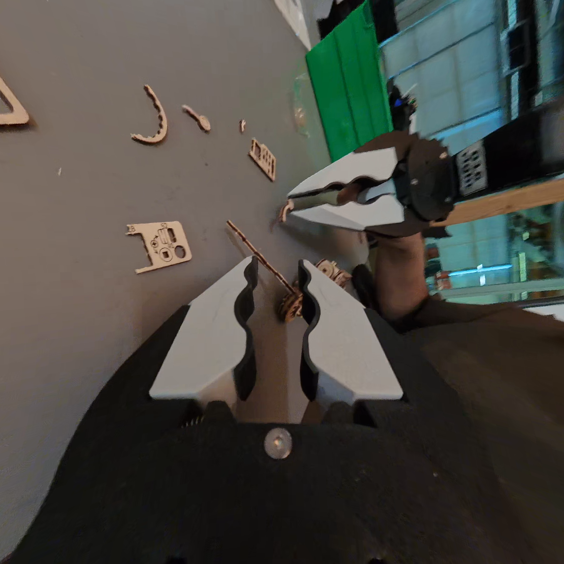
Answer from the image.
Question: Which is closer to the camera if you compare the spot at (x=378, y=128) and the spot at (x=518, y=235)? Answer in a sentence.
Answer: Out of the spot at (x=378, y=128) and the spot at (x=518, y=235), closest to the camera is the spot at (x=378, y=128).

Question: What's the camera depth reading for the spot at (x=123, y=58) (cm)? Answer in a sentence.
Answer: The z-distance from the camera to the spot at (x=123, y=58) is 11.9 centimeters.

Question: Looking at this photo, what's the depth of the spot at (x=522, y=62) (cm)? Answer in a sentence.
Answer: The camera sees the spot at (x=522, y=62) at a depth of 388.9 centimeters.

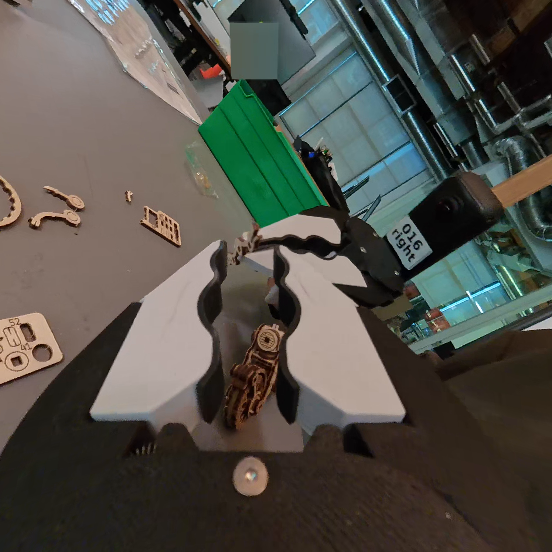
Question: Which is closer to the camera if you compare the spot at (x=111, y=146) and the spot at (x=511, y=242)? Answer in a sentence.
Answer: Out of the spot at (x=111, y=146) and the spot at (x=511, y=242), closest to the camera is the spot at (x=111, y=146).

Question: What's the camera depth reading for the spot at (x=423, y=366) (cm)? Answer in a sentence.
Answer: The z-distance from the camera to the spot at (x=423, y=366) is 7.8 centimeters.

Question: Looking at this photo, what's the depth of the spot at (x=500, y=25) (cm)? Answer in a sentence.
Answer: The camera sees the spot at (x=500, y=25) at a depth of 329.7 centimeters.

